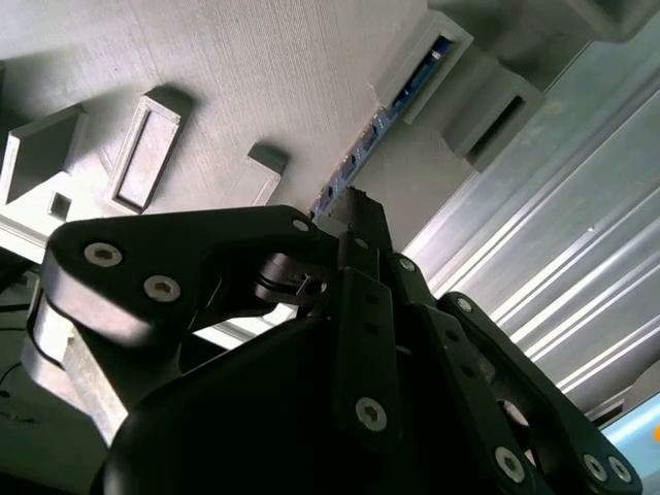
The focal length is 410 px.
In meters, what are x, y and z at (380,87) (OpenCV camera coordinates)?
(0.020, -0.060, 0.156)

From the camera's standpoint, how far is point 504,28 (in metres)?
0.154

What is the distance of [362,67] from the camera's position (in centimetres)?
16.3

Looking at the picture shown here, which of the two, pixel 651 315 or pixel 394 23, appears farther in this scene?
pixel 651 315

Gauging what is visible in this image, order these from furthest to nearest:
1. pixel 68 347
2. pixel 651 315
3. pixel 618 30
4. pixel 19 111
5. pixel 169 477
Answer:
1. pixel 651 315
2. pixel 19 111
3. pixel 618 30
4. pixel 68 347
5. pixel 169 477

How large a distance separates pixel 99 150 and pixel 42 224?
66 mm

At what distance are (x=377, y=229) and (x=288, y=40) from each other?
83 mm

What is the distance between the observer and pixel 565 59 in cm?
16.1

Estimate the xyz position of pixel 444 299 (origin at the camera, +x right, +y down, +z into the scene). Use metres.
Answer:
(0.035, 0.017, 0.125)

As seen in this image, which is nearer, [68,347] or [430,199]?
[68,347]

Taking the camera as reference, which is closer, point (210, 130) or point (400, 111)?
point (400, 111)

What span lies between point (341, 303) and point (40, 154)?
14.8 centimetres

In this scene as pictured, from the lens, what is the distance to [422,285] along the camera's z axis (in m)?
0.125

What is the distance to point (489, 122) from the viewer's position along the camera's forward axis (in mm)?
149

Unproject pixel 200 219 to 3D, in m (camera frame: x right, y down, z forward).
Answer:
(-0.031, -0.006, 0.099)

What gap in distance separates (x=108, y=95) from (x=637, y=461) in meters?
0.342

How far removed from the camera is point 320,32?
0.157 meters

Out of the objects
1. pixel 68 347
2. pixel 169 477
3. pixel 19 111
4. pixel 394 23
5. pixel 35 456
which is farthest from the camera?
pixel 35 456

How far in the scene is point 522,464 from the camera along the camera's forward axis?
0.069 m

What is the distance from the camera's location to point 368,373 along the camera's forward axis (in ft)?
0.243

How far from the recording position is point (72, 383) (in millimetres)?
77

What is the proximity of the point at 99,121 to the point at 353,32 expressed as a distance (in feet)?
0.380

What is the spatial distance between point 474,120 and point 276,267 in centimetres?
9.7
